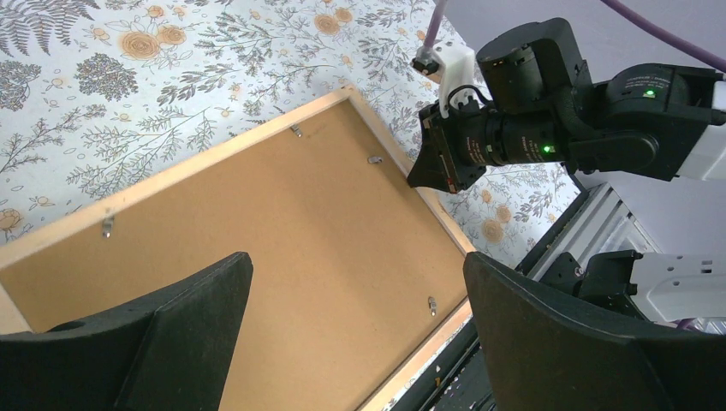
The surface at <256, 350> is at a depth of 38.0 cm.
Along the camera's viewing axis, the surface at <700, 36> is 51.1 cm out.
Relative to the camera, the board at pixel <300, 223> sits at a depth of 44.3 cm.
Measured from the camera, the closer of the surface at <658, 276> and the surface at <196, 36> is the surface at <658, 276>.
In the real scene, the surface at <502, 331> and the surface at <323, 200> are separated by 36.9 cm, point to point.
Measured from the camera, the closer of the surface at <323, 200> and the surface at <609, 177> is the surface at <323, 200>.
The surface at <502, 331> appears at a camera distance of 11.0 cm.
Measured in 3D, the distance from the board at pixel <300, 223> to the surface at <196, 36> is 28.0 cm.
